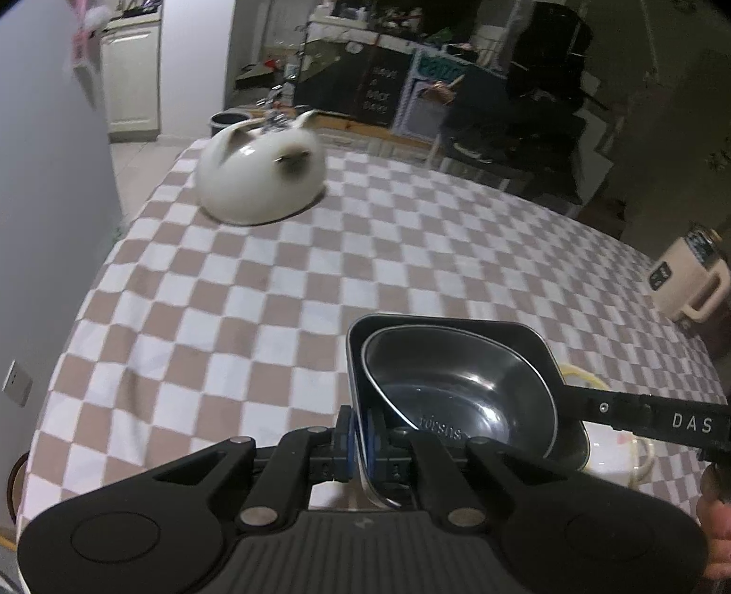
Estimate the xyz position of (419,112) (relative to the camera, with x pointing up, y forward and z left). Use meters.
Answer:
(1.106, 1.880, -0.321)

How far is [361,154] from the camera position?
60.1 cm

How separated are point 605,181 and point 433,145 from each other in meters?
1.596

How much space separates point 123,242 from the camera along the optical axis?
345mm

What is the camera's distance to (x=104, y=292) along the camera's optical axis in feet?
0.970

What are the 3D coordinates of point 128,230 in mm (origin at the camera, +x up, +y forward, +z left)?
(89, 360, 292)

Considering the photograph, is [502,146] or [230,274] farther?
[502,146]

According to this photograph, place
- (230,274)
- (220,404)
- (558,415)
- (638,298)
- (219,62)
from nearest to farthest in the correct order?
(558,415) < (220,404) < (230,274) < (638,298) < (219,62)

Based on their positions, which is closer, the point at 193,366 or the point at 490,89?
the point at 193,366

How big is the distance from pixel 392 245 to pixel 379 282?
73mm

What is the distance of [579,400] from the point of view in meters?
0.164

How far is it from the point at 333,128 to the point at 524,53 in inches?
48.21

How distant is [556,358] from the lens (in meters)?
0.396

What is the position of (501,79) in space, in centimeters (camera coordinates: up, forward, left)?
(124.0, 159.9, -75.0)

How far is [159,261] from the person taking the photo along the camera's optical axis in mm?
342

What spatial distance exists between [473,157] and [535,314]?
1.442 m

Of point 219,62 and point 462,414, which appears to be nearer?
point 462,414

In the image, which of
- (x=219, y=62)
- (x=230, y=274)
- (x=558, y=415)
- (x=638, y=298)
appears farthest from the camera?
(x=219, y=62)

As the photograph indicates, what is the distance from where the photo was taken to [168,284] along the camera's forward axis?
0.326m

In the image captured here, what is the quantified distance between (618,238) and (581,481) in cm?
341.6

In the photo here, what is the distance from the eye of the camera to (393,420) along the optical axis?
144 mm

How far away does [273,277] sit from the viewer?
1.204 ft

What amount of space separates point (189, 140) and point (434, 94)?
4.913 ft
